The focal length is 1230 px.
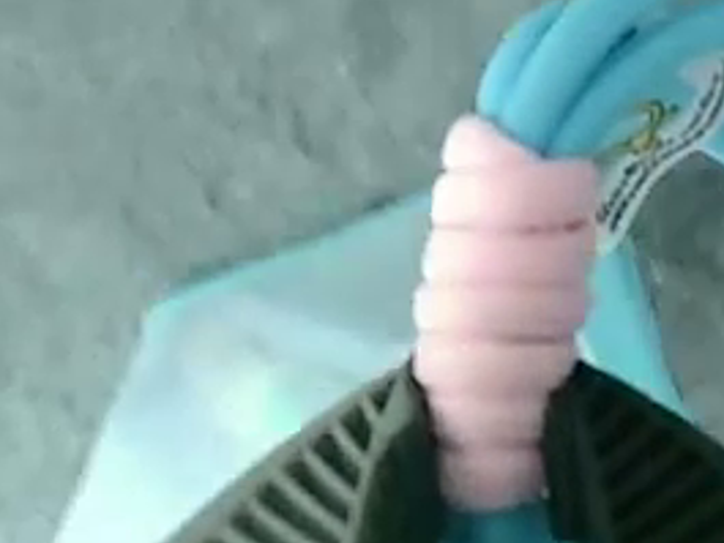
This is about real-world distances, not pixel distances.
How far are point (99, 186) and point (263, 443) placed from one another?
86mm

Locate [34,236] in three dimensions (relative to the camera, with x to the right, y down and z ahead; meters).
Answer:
(-0.089, -0.010, 0.358)

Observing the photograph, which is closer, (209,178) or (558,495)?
(558,495)

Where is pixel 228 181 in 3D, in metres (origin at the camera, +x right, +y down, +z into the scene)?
(-0.035, -0.024, 0.338)

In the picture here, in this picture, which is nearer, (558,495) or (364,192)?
(558,495)

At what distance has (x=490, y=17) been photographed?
31.6 centimetres

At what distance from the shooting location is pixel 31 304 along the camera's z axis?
14.03 inches

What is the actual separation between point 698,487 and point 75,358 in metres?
0.266

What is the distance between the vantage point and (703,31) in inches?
4.98

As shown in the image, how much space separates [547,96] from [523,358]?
2.6cm

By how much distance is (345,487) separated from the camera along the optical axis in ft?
0.352

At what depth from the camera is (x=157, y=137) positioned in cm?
34.7

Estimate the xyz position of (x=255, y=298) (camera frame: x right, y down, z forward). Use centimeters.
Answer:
(-2.7, 0.7, 33.1)

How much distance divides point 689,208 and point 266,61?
122 millimetres

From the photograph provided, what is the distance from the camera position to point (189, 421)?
0.335m

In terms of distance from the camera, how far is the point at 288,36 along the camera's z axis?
0.336 meters

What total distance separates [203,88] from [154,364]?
0.075 m

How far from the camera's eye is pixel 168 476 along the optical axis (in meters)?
0.335

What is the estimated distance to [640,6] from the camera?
0.124 m

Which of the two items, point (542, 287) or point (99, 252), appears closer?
point (542, 287)
